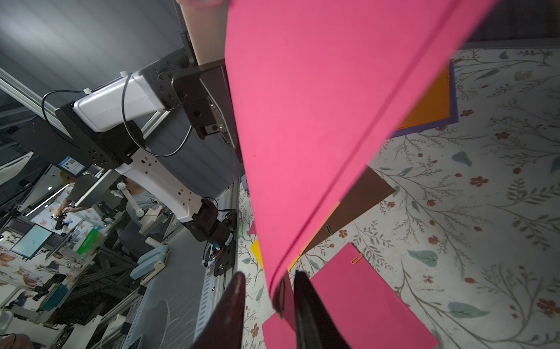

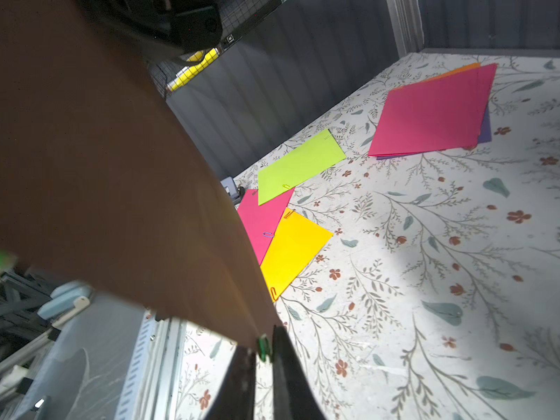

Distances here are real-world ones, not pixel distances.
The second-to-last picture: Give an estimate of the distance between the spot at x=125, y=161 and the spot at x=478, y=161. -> Close to 23.9 in.
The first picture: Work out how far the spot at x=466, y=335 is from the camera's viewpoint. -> Its depth is about 7.7 in.
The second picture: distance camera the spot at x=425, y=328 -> Close to 9.4 in.
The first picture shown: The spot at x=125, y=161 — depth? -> I'd estimate 15.6 in.
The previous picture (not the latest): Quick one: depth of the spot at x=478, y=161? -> It's roughly 11.2 in from the lens.
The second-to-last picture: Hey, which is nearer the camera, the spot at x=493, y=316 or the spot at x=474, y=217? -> The spot at x=493, y=316 is closest.
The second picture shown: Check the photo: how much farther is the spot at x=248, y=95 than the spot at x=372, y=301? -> The spot at x=248, y=95 sits 15.2 in further back.
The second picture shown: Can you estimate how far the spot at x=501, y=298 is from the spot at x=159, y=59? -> Close to 13.0 in.
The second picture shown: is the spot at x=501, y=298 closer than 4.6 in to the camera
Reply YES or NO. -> NO.
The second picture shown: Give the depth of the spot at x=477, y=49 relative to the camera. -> It's roughly 19.0 in from the lens.
